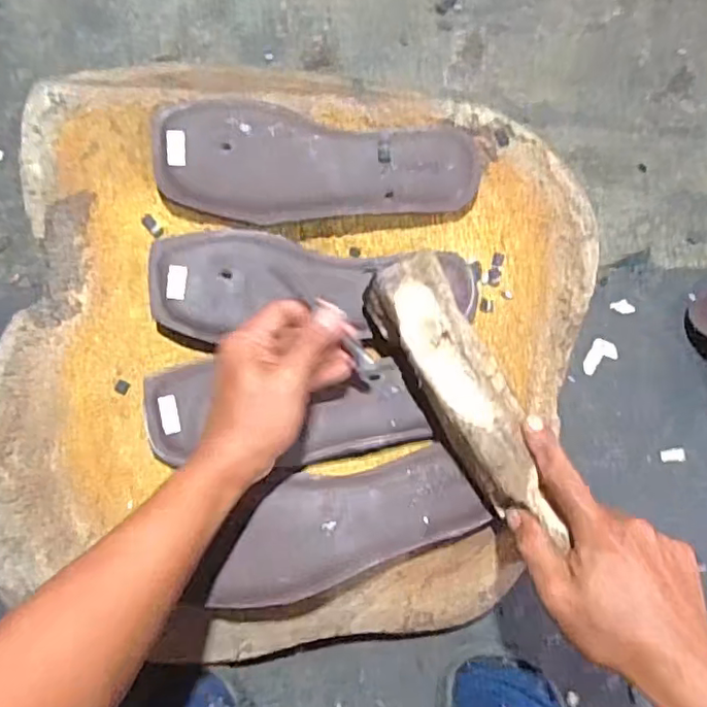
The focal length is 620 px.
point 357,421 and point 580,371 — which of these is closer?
point 357,421

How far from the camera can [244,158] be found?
484 mm

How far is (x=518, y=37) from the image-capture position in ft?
2.089

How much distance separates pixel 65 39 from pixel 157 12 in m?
0.092

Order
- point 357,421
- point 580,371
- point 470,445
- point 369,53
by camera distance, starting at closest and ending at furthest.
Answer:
point 470,445
point 357,421
point 580,371
point 369,53

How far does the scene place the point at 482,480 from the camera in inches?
16.50

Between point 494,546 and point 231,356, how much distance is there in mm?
245

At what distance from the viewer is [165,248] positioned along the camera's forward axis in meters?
0.470

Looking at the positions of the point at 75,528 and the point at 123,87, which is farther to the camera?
the point at 123,87

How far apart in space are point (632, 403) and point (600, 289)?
10.9 centimetres

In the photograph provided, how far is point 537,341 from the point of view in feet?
1.636

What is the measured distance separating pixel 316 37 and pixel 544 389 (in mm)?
409

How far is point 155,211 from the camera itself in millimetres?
493

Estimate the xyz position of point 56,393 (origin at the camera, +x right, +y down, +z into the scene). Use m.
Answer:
(-0.225, 0.030, 0.458)

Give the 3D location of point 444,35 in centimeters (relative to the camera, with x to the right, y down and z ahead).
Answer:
(8.9, -31.3, 63.5)

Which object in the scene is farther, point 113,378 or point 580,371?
point 580,371

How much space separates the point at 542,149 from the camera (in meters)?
0.512

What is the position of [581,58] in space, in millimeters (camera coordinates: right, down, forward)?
(226, -291, 640)

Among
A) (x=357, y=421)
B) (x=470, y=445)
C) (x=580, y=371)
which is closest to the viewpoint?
(x=470, y=445)

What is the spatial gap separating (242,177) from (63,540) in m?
0.305

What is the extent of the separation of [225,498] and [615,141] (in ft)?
1.675

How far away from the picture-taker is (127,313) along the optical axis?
48.5 cm

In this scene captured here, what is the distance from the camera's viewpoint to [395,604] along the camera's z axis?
0.472m
